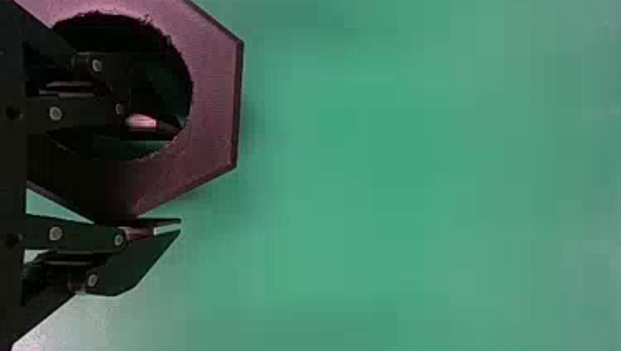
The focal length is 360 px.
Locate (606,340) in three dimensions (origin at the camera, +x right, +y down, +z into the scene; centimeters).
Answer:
(32.0, 17.8, 36.7)

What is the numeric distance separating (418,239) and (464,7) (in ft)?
0.690

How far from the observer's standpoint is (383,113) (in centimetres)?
29.6

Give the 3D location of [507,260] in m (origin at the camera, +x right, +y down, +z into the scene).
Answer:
(0.189, 0.082, 0.333)

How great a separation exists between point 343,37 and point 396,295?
0.220m

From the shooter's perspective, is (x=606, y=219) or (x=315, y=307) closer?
(x=315, y=307)

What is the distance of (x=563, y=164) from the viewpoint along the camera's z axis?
34.7 centimetres

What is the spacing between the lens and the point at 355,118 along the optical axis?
0.952 ft

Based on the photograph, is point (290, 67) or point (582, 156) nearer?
point (290, 67)

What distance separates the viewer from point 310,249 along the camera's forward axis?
11.18 inches

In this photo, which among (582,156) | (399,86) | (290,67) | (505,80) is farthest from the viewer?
(582,156)

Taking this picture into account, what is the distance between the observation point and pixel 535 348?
1.126ft

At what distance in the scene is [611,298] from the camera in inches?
14.52

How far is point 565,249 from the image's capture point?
1.152 ft

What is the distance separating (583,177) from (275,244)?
1.058 feet

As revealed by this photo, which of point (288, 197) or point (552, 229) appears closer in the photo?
point (288, 197)

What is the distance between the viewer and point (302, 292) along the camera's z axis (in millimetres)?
283

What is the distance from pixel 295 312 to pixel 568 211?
293 mm

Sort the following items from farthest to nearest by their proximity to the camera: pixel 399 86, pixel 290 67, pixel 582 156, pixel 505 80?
pixel 582 156, pixel 505 80, pixel 399 86, pixel 290 67

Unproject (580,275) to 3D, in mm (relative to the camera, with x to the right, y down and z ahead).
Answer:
(282, 105, 358)

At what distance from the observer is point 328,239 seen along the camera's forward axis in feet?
0.942

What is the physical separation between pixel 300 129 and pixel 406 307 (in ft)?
0.583

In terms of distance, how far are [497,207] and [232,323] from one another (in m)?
0.255
